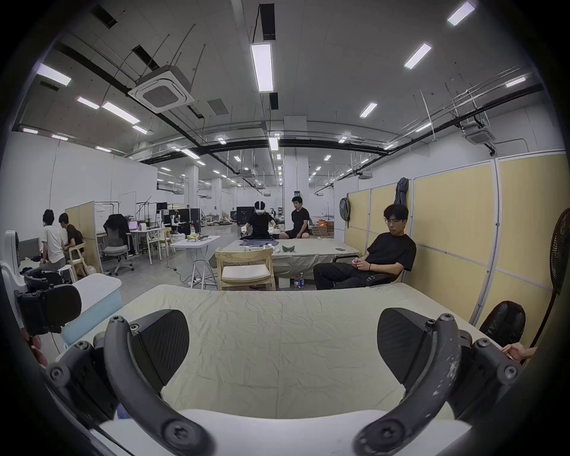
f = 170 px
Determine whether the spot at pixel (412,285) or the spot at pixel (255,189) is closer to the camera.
The spot at pixel (412,285)

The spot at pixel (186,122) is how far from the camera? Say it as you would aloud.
Eighteen feet

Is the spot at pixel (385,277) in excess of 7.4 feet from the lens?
Nope

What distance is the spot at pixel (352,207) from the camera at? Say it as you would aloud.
Ten feet

